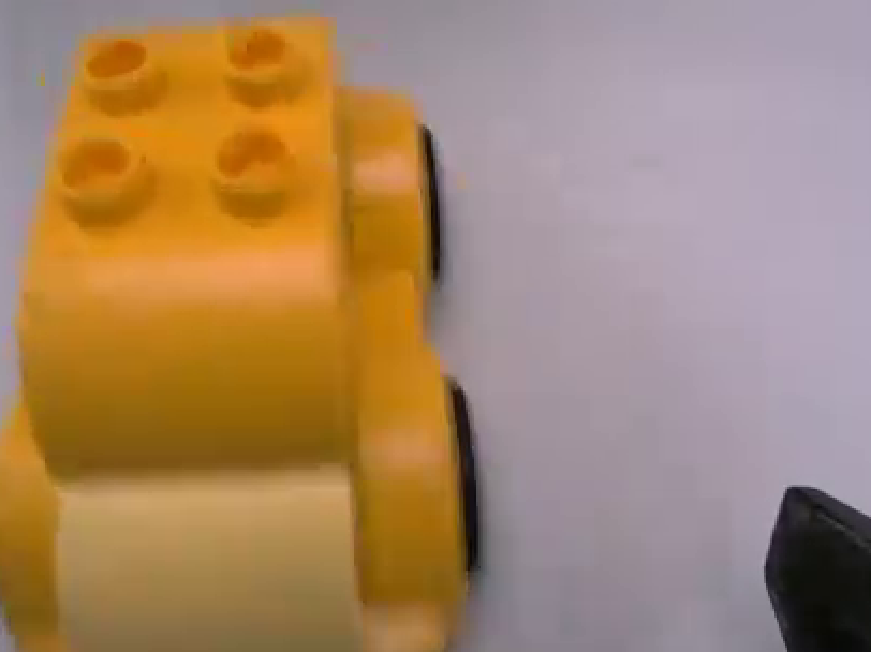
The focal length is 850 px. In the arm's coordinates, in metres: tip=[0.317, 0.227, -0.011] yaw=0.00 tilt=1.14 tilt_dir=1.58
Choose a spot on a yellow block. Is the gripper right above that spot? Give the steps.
Yellow block: at (194, 578)
Spot straight below the gripper: (362, 541)
Error right in the image ~ -0.018 m
Error up in the image ~ -0.004 m
Image right, in the arm's axes = (cos(yaw), sin(yaw)) = (cos(0.00), sin(0.00)) = (1.000, 0.000)
Image up, in the arm's axes = (-sin(yaw), cos(yaw)) = (0.000, 1.000)
Move = error right * image right + error up * image up = -0.018 * (1.000, 0.000) + (-0.004) * (0.000, 1.000) = (-0.018, -0.004) m
New position = tip + move = (0.317, 0.227) + (-0.018, -0.004) = (0.299, 0.223) m
Distance to move = sqrt((-0.018)**2 + (-0.004)**2) = 0.018 m
Lined up (within 0.02 m)? 0.018 < 0.02, so yes
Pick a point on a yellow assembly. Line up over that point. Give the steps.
Yellow assembly: at (232, 485)
Spot straight below the gripper: (362, 541)
Error right in the image ~ -0.014 m
Error up in the image ~ 0.004 m
Image right, in the arm's axes = (cos(yaw), sin(yaw)) = (cos(0.00), sin(0.00)) = (1.000, 0.000)
Image up, in the arm's axes = (-sin(yaw), cos(yaw)) = (0.000, 1.000)
Move = error right * image right + error up * image up = -0.014 * (1.000, 0.000) + 0.004 * (0.000, 1.000) = (-0.014, 0.004) m
New position = tip + move = (0.317, 0.227) + (-0.014, 0.004) = (0.303, 0.231) m
Distance to move = sqrt((-0.014)**2 + 0.004**2) = 0.015 m
Lined up to begin with (within 0.02 m)? 0.015 < 0.02, so yes
